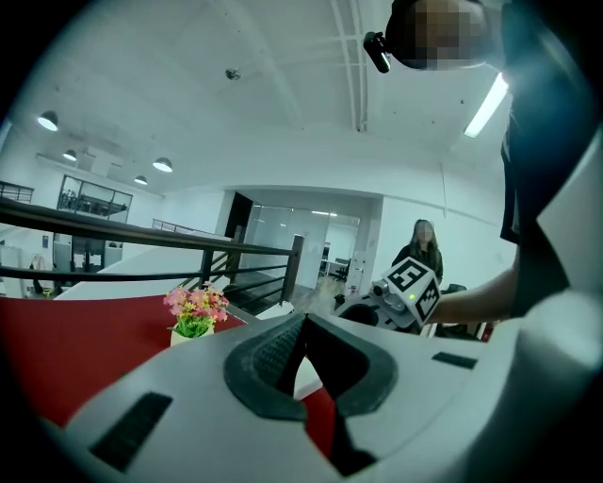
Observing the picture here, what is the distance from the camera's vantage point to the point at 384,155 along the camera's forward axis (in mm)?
2059

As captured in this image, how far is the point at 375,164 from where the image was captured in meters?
2.10

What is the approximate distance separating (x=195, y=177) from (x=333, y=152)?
154.80 inches

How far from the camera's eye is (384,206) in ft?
6.70

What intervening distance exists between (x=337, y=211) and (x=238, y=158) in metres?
2.97

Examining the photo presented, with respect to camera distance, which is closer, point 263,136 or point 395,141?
point 395,141

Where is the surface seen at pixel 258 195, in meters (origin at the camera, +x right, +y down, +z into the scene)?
(-1.415, -1.470, 4.278)

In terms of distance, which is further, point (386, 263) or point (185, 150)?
point (185, 150)

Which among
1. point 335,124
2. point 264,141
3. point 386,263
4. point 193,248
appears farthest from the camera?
point 264,141

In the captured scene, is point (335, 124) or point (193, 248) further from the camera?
point (335, 124)

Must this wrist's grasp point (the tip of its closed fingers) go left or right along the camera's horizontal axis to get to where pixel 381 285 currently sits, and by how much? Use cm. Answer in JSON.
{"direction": "right", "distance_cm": 12.2}

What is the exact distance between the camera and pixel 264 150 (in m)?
2.76

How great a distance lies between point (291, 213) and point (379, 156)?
3.11m

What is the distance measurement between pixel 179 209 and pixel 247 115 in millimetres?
3790

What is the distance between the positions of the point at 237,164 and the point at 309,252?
311.7 centimetres

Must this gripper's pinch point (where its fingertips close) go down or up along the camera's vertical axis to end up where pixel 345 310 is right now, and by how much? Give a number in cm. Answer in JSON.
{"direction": "down", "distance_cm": 7.3}

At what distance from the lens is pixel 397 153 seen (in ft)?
6.55

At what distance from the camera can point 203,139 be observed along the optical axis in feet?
10.12

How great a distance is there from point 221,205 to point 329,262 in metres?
3.67

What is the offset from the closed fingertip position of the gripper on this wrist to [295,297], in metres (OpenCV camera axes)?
(-0.192, 1.244, 3.075)

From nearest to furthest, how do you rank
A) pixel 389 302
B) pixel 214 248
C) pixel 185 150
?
pixel 389 302
pixel 214 248
pixel 185 150

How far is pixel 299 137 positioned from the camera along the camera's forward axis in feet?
8.37

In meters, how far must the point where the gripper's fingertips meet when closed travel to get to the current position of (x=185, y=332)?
0.34

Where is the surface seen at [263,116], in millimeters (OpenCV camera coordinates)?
(-860, -2707, 2415)

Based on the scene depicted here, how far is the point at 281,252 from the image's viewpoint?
6.278 feet

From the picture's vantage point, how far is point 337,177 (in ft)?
7.44

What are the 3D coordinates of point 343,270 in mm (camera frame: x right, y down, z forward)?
(1360, 958, 4670)
